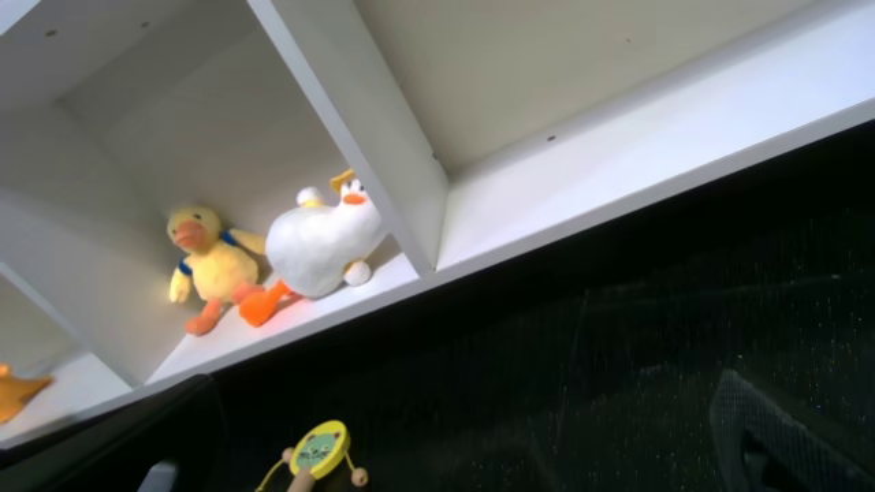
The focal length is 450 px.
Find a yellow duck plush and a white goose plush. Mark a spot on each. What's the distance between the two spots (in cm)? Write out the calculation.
Yellow duck plush: pixel (216, 267), depth ≈ 47.2 cm
White goose plush: pixel (323, 238), depth ≈ 35.1 cm
Difference in the image plane ≈ 14.6 cm
Depth difference = 47.2 - 35.1 = 12.1 cm
Straight-line distance = √(difference in the image plane² + depth difference²) = √(14.6² + 12.1²) = 19.0 cm
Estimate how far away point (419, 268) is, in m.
0.33
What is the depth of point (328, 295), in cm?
37.8
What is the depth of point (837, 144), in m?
0.36
